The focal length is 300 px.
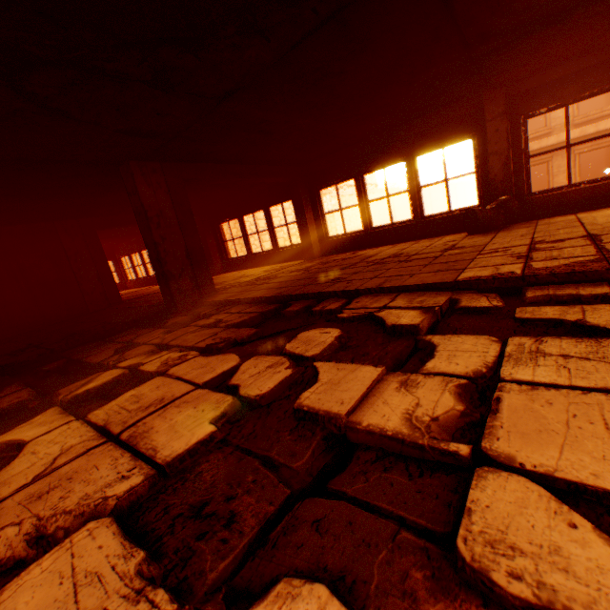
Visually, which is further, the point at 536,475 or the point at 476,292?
the point at 476,292

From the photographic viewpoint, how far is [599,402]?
1169 mm

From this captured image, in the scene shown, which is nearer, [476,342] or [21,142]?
[476,342]

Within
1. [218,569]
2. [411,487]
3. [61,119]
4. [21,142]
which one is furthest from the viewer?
[21,142]

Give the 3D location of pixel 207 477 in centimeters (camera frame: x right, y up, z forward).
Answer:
(-41, -73, 129)

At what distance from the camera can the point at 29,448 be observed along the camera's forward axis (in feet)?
5.57

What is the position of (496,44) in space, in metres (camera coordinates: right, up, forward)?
(2.51, 3.42, 4.00)

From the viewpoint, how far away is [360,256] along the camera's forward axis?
694cm

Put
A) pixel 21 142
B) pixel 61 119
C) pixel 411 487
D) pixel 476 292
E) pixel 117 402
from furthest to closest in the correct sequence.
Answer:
pixel 21 142
pixel 61 119
pixel 476 292
pixel 117 402
pixel 411 487

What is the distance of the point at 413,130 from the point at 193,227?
5.35 m

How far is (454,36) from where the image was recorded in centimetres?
373

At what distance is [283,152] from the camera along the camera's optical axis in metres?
6.98

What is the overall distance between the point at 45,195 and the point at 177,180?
105 inches

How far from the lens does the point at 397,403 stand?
1.46 metres

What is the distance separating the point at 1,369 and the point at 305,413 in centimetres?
483

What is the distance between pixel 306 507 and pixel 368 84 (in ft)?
17.4

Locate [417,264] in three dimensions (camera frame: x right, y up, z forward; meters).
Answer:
(1.61, 0.58, 4.35)

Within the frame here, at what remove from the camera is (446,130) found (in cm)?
666

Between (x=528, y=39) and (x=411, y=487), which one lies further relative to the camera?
(x=528, y=39)

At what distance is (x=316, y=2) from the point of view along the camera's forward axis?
221 centimetres

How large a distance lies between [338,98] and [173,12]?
318 cm

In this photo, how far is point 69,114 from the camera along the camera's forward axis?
3410 millimetres

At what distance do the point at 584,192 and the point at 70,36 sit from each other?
776cm
